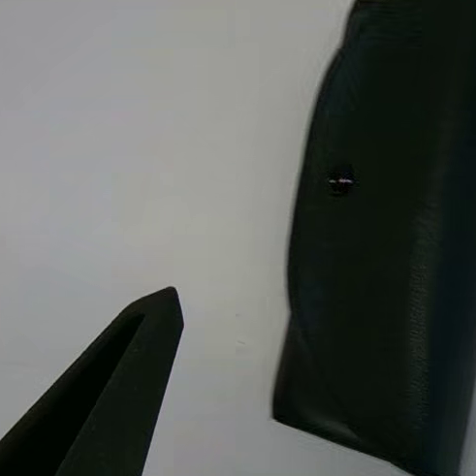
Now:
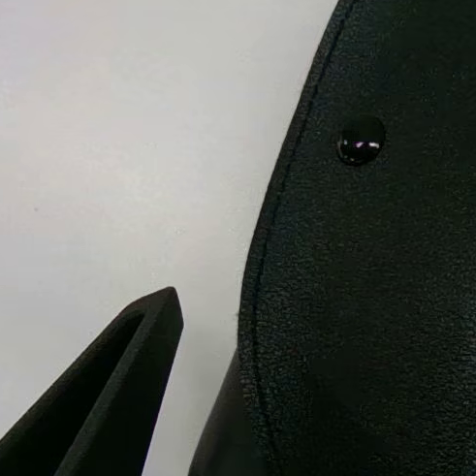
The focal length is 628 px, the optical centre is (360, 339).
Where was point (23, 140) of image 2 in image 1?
[123, 215]
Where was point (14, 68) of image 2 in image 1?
[106, 164]
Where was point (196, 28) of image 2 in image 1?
[230, 116]
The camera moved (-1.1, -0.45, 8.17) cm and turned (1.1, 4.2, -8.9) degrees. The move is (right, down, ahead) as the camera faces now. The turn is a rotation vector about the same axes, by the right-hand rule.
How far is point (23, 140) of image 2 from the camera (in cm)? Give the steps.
Same point in image 1: (123, 215)
Lens distortion: small
With the camera's turn undone = (123, 215) rotated by (-1.1, -4.2, 8.9) degrees = (92, 184)
Parallax in x = 92 − 23 = 69 px
Pixels from centre = 92 − 360 = -268 px
Depth = (focal length × move right − pixels from centre × move ahead) / parallax = (628 × (-1.1) − (-268) × 8.17) / 69 = (-690.8 − (-2189.56)) / 69 = 1498.76 / 69 = 21.7 cm
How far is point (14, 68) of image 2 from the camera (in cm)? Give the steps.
Same point in image 1: (106, 164)
Lens distortion: small
With the camera's turn undone = (106, 164) rotated by (-1.1, -4.2, 8.9) degrees = (83, 130)
Parallax in x = 83 − 14 = 69 px
Pixels from centre = 83 − 360 = -277 px
Depth = (focal length × move right − pixels from centre × move ahead) / parallax = (628 × (-1.1) − (-277) × 8.17) / 69 = (-690.8 − (-2263.09)) / 69 = 1572.29 / 69 = 22.8 cm
